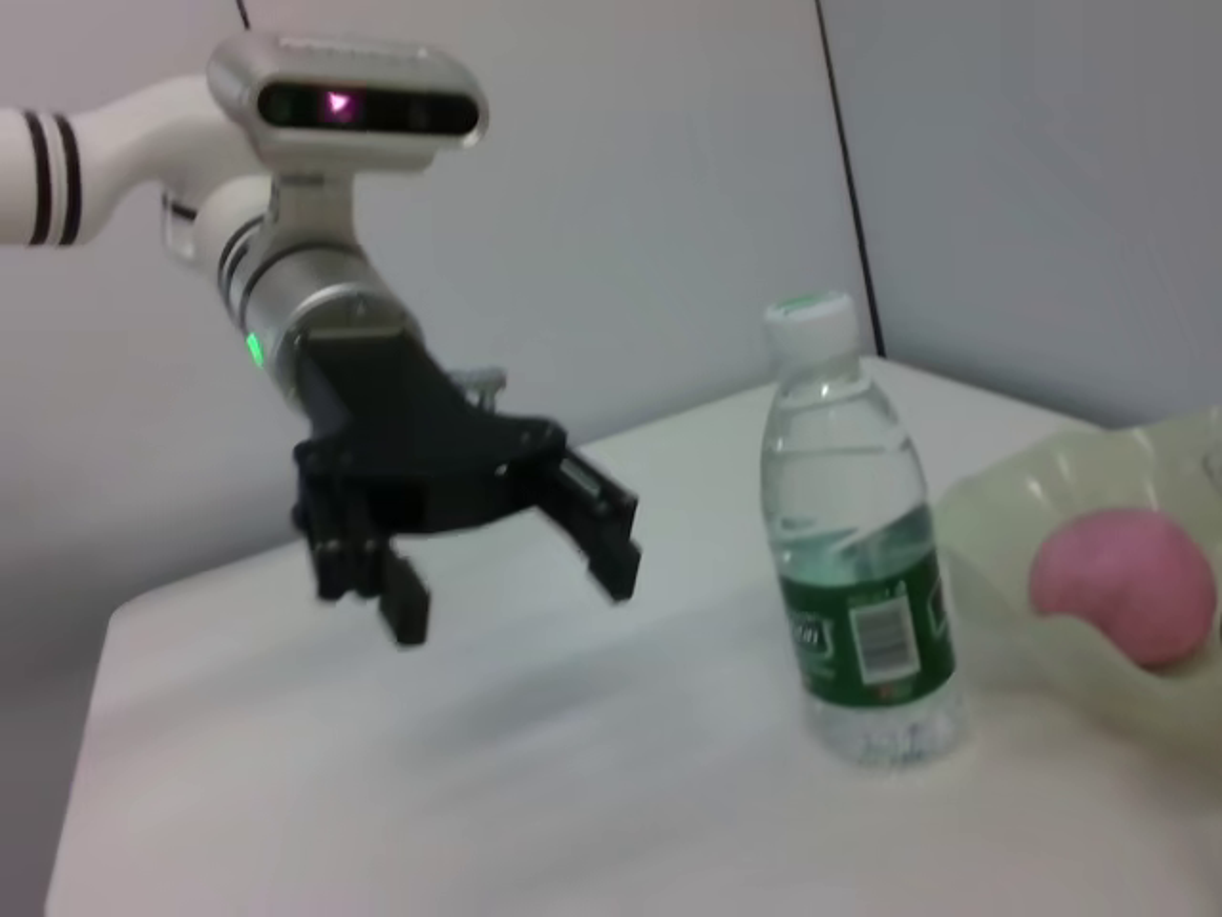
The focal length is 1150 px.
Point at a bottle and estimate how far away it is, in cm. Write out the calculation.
Location: (842, 495)
Edges: (804, 299), (897, 766)
Span in pixels = √((897 - 804)² + (766 - 299)²) = 476 px
Actual span ≈ 17.7 cm
Distance from the camera = focal length × actual span / span in pixels = 1150 × 17.7 / 476 = 42.8 cm
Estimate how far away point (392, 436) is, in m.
0.361
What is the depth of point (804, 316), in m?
0.387
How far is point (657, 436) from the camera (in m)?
0.863
